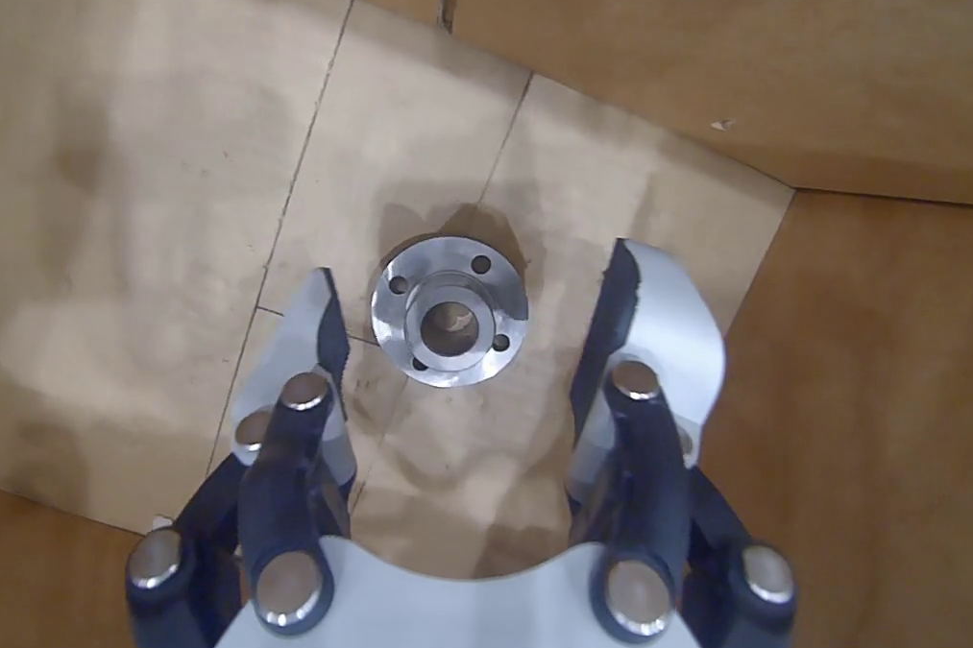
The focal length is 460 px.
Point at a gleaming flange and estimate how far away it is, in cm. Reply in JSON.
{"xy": [450, 321], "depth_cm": 16.6}
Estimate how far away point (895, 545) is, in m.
0.10
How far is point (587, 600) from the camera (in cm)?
5.7
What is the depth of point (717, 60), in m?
0.09
